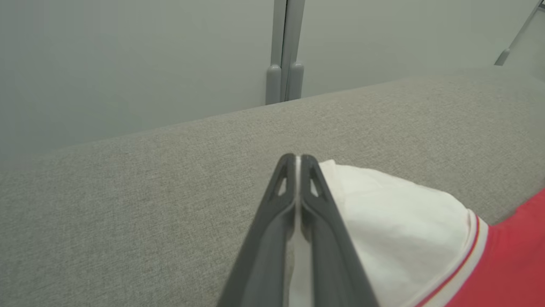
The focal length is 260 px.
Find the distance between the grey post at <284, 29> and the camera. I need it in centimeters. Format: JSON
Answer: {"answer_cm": 62.2}
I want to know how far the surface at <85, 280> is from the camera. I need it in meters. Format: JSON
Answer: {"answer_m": 0.170}
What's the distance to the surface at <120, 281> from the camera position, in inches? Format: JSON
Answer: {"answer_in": 6.7}
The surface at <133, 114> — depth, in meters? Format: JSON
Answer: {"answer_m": 0.602}
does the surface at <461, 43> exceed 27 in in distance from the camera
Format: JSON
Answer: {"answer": true}
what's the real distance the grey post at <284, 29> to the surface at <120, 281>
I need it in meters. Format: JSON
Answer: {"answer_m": 0.602}
